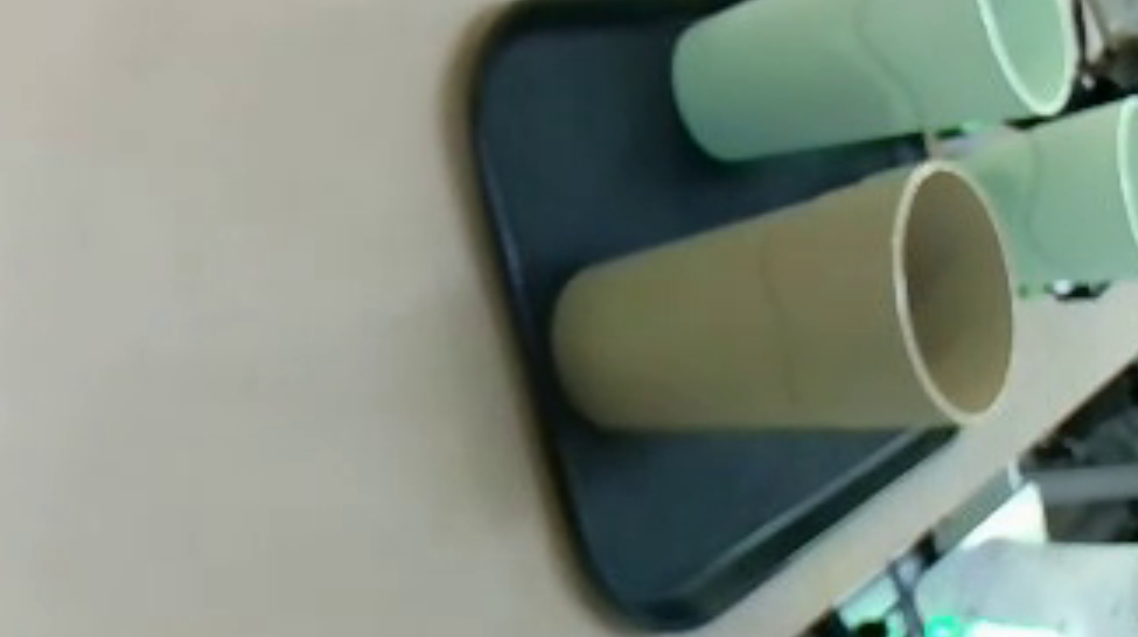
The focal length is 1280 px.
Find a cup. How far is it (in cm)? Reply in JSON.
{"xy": [943, 36], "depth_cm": 45.4}
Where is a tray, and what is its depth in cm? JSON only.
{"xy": [593, 169], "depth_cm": 51.6}
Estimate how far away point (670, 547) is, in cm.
52.9
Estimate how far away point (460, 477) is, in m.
0.447
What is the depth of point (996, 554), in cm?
101.0
